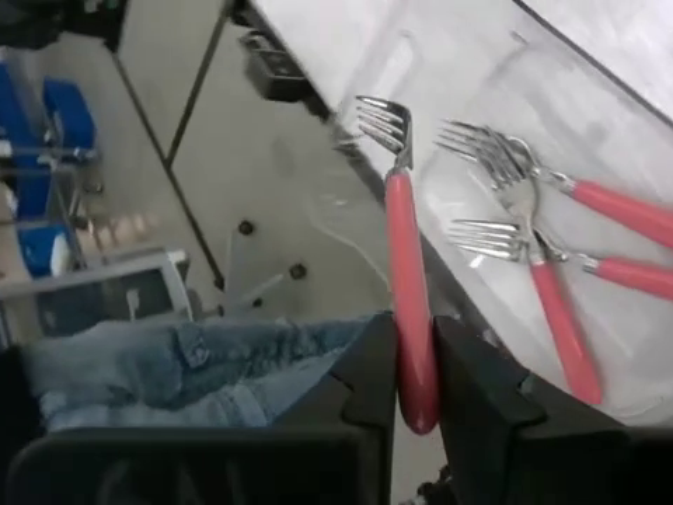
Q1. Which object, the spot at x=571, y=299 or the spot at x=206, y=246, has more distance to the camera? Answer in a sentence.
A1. Ranking the spot at x=571, y=299 and the spot at x=206, y=246 by depth, the farther comes out as the spot at x=206, y=246.

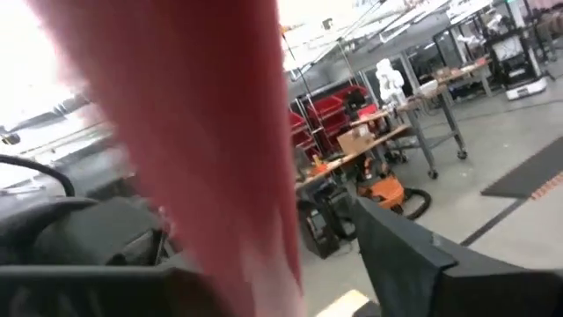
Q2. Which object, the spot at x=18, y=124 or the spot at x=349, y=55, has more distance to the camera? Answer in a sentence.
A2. Ranking the spot at x=18, y=124 and the spot at x=349, y=55 by depth, the farther comes out as the spot at x=349, y=55.

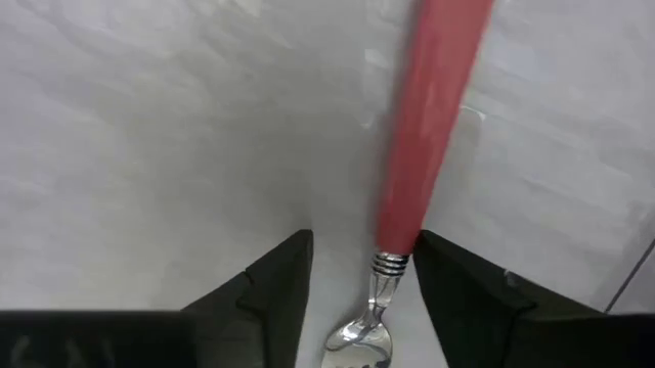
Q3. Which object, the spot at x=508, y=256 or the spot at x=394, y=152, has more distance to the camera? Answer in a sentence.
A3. Ranking the spot at x=508, y=256 and the spot at x=394, y=152 by depth, the farther comes out as the spot at x=508, y=256.

